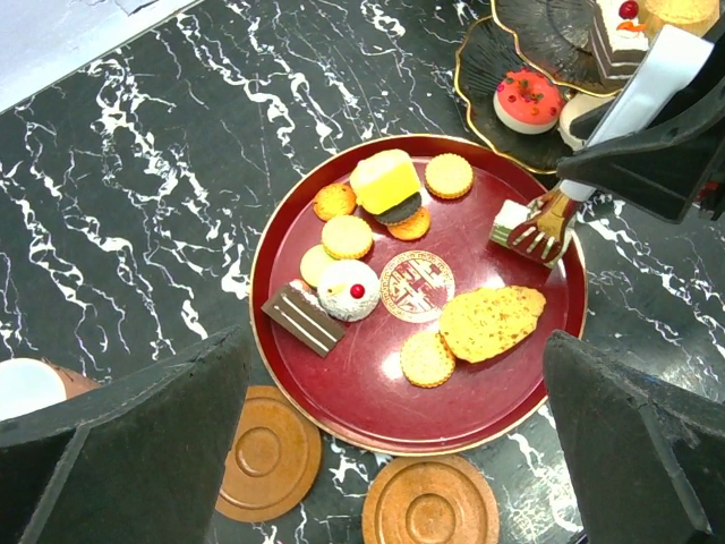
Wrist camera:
Q: In a left-right mirrored copy of this photo, which side shows the pink doughnut, left or right?
A: left
Q: With the camera turning leftward, would whatever is at the centre of the current view leave the shot later or earlier than the pink doughnut?
A: later
